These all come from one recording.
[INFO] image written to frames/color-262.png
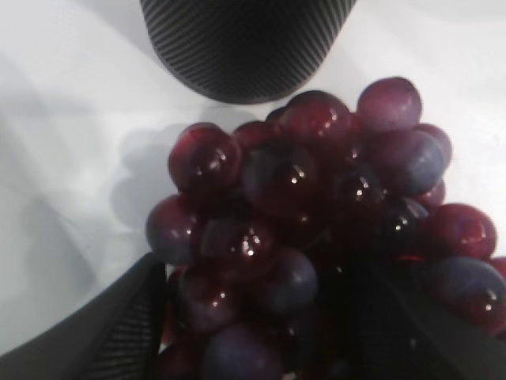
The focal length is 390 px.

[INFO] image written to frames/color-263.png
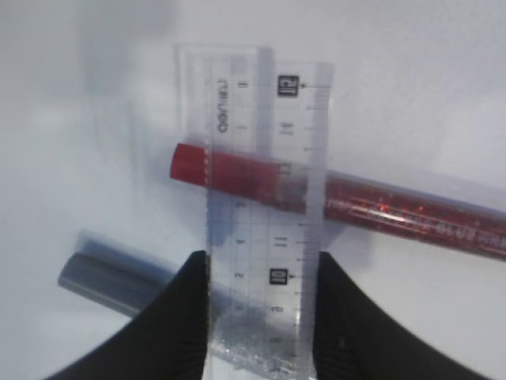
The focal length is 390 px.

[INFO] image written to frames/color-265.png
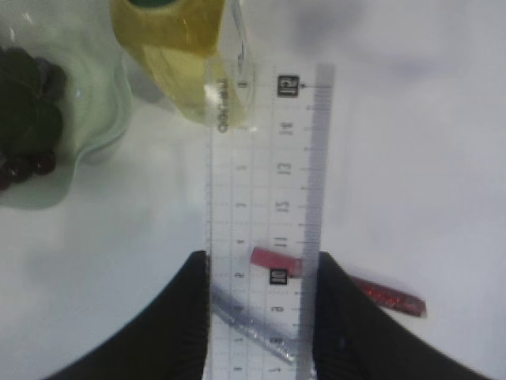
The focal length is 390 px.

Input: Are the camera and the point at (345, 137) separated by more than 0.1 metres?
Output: Yes.
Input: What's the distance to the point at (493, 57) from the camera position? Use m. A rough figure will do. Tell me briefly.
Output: Somewhere near 0.30 metres.
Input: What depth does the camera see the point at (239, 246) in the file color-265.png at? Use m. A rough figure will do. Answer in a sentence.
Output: I'd say 0.11 metres.
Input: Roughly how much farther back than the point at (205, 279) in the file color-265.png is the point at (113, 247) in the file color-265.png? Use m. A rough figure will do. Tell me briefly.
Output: Around 0.21 metres, I think.
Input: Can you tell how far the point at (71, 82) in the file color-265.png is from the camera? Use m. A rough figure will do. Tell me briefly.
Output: Looks like 0.33 metres.
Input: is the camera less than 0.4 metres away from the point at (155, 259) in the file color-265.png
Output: Yes.
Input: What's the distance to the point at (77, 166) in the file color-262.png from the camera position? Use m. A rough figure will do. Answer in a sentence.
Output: I'd estimate 0.14 metres.
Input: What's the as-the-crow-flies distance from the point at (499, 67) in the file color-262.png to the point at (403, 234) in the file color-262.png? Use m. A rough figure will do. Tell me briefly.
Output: Approximately 0.12 metres.
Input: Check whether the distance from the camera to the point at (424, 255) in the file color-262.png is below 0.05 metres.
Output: No.
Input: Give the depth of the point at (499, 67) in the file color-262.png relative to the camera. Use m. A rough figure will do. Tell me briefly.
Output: Maybe 0.17 metres.
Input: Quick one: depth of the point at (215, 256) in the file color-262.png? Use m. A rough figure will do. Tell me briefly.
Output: 0.09 metres, roughly.
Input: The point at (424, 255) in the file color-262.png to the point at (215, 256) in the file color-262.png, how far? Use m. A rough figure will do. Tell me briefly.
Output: About 0.06 metres apart.
